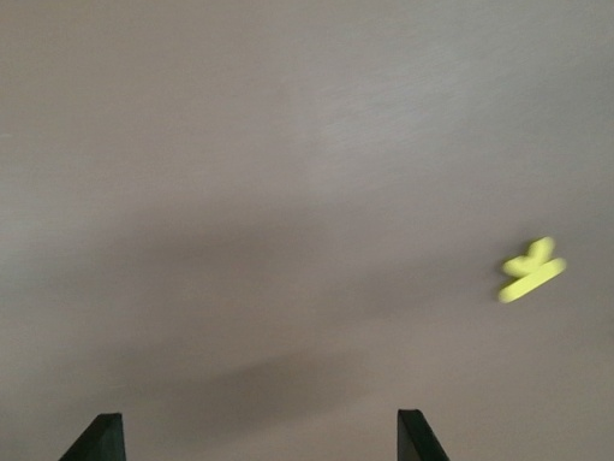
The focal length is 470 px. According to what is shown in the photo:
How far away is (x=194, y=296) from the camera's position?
25.2 centimetres

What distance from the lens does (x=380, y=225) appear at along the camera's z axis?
252 millimetres

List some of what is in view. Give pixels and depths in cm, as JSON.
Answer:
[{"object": "yellow letter", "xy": [531, 271], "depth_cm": 25.2}]

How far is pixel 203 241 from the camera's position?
24.9 centimetres

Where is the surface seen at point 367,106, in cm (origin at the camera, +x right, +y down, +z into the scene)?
(3.1, -6.4, 24.5)

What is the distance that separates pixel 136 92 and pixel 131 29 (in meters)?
0.031

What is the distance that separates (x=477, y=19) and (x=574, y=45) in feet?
0.172

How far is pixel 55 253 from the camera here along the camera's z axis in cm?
24.6

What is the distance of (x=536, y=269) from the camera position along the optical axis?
0.252 meters

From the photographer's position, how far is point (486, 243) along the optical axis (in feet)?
0.839

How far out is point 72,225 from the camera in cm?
24.5

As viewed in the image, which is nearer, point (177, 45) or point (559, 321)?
point (177, 45)

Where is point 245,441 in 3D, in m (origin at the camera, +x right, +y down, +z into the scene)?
(-0.035, 0.122, 0.262)

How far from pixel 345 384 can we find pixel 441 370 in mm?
55

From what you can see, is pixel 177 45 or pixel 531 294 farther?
pixel 531 294

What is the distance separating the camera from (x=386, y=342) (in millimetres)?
259

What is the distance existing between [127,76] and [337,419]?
0.218 m

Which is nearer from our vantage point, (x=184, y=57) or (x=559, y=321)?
(x=184, y=57)
